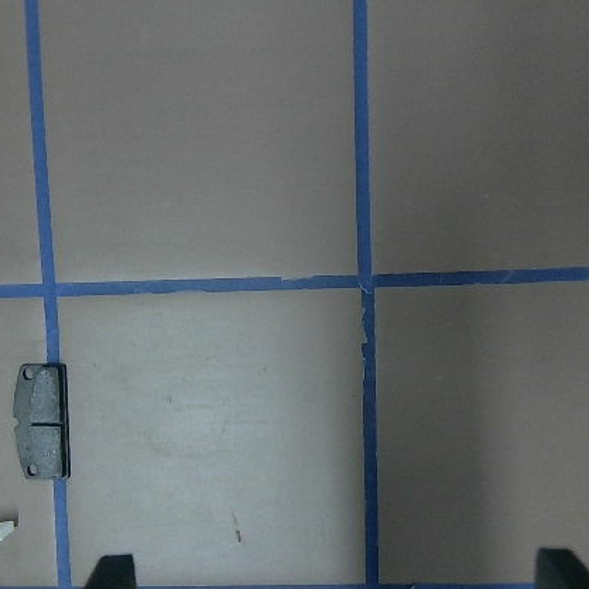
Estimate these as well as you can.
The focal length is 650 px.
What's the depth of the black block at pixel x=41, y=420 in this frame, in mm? ~499 millimetres
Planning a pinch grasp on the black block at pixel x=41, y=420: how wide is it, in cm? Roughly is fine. ~4 centimetres
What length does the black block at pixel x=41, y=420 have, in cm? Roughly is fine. ~9 centimetres
